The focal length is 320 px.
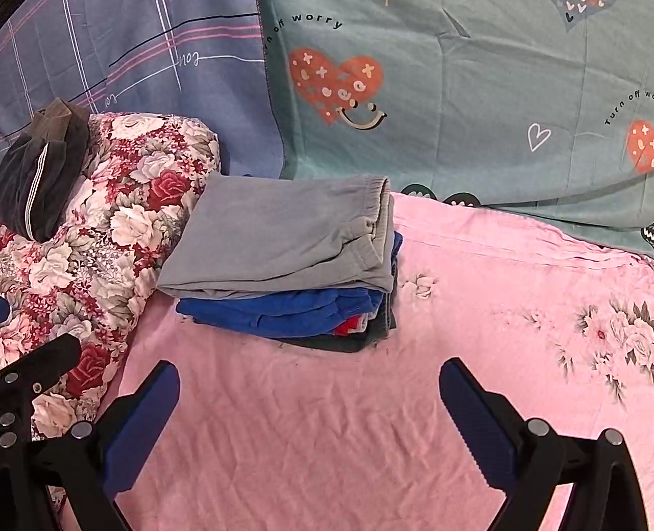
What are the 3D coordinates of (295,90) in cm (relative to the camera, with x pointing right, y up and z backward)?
(-4.9, 29.7, -46.9)

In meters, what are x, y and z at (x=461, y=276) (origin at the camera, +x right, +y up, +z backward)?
(0.197, -0.015, -0.428)

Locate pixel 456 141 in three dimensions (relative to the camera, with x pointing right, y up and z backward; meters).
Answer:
(0.210, 0.201, -0.448)

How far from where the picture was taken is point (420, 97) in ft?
1.351

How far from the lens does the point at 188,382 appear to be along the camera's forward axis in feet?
1.103

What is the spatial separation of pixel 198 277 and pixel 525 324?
42.2 cm

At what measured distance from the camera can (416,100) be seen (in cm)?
41.9

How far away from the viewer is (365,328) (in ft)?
1.080

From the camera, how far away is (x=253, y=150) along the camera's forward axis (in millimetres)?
512

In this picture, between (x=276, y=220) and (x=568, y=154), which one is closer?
(x=276, y=220)

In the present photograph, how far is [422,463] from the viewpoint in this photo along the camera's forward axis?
0.871 ft

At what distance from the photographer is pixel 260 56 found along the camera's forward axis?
36.2 centimetres

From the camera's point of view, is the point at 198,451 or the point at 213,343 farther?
the point at 213,343

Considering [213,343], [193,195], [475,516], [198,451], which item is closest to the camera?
[475,516]

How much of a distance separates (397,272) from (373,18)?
0.375 meters

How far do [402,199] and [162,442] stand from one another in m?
0.496

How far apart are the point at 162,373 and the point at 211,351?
0.983 ft

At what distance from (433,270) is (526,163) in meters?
0.251

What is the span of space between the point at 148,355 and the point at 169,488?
0.597 feet

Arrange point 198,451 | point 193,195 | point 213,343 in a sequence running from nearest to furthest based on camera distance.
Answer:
point 198,451 < point 213,343 < point 193,195

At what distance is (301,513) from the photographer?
23.4 cm

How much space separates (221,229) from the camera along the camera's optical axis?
1.131ft

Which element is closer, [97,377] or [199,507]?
[199,507]
